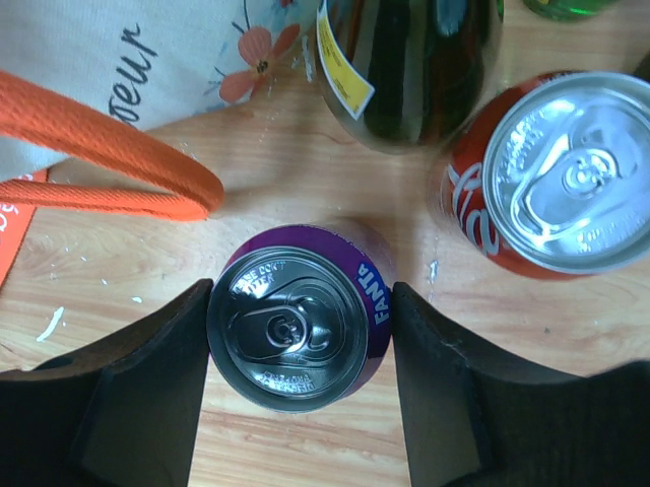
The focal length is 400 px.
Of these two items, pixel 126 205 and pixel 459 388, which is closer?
pixel 459 388

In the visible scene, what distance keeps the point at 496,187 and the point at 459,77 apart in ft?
0.12

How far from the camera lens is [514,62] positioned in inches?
8.25

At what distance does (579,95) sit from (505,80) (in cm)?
11.9

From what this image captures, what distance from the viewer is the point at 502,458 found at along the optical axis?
6.1 cm

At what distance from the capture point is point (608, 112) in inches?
4.14

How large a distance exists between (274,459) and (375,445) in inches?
2.64

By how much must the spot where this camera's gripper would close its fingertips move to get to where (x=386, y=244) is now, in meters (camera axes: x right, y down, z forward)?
(0.044, -0.018, 0.080)

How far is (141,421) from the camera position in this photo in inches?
3.20

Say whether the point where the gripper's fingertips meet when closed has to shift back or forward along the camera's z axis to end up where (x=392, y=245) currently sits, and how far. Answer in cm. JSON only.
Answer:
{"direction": "forward", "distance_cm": 8.2}

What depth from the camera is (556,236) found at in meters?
0.11

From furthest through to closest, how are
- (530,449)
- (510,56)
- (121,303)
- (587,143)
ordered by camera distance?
(121,303), (510,56), (587,143), (530,449)

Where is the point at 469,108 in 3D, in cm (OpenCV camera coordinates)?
(5.2, -4.6, 13.7)

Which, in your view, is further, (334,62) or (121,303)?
(121,303)

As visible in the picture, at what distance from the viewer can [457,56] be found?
110mm

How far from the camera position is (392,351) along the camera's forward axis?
23.6cm

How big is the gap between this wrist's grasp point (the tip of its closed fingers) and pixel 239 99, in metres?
0.09

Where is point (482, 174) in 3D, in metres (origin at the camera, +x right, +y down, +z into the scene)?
(0.046, -0.019, 0.113)

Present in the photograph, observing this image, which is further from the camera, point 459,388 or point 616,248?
point 616,248

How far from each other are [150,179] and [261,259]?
55 millimetres

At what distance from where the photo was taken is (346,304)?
116mm

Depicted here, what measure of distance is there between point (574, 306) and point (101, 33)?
0.834 ft

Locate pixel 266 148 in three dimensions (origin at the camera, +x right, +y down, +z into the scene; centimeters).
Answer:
(-3.3, -5.5, 23.6)

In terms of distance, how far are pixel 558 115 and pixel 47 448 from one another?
134 mm

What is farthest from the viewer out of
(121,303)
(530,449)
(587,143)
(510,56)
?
(121,303)

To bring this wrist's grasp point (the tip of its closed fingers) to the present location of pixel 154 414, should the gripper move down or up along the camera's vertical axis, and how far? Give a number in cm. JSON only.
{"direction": "down", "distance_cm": 1.9}

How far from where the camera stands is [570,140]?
107mm
